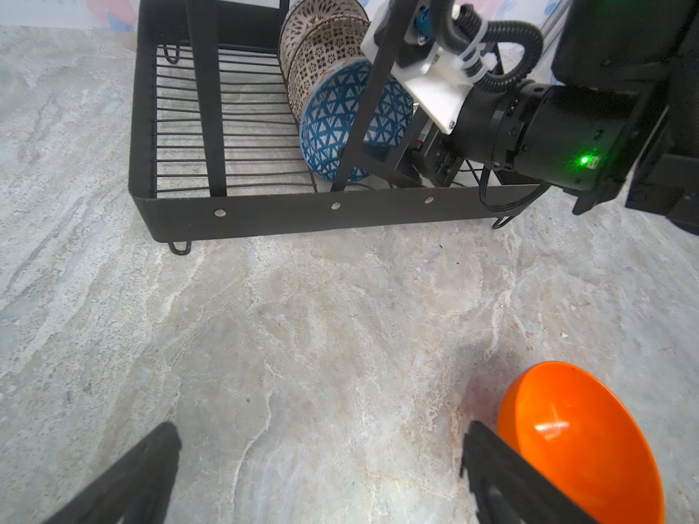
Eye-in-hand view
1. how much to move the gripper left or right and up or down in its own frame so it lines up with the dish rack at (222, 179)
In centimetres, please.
6.6 centimetres left, 4.8 centimetres up
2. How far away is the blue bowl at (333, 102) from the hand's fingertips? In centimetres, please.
25.6 centimetres
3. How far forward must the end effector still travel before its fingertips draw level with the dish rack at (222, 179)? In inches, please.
5.7 inches
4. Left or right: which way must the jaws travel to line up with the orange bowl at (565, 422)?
Right
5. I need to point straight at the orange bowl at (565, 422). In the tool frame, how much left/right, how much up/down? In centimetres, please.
20.5 centimetres right, 12.9 centimetres down
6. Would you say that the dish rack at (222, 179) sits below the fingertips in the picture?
No
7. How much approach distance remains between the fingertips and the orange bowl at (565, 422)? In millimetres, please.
100 millimetres
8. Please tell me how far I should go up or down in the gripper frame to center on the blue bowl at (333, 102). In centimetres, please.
9.3 centimetres up
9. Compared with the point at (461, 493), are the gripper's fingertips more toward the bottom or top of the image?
Top
